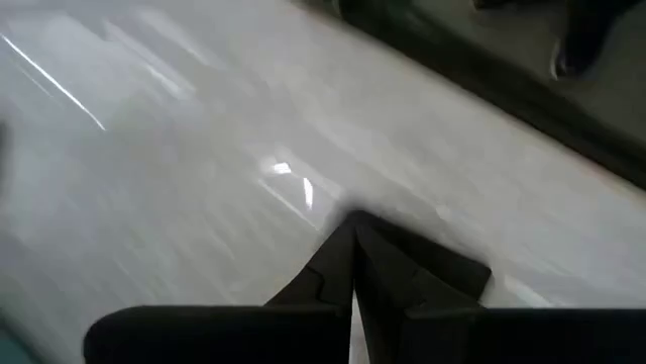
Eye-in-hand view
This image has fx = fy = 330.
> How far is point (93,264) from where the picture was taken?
24.3 cm.
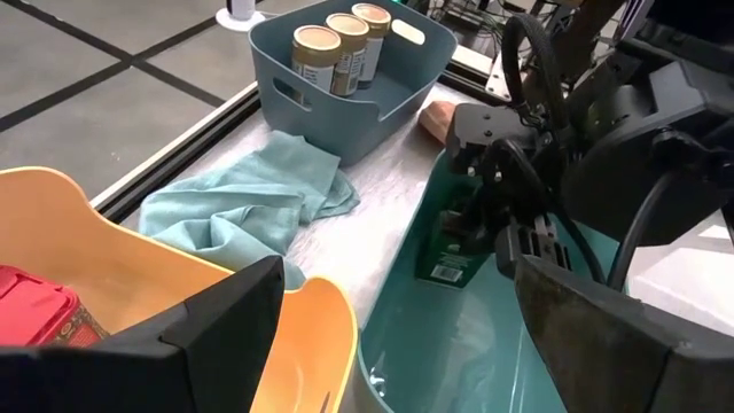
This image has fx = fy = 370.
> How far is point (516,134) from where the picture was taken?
26.2 cm.
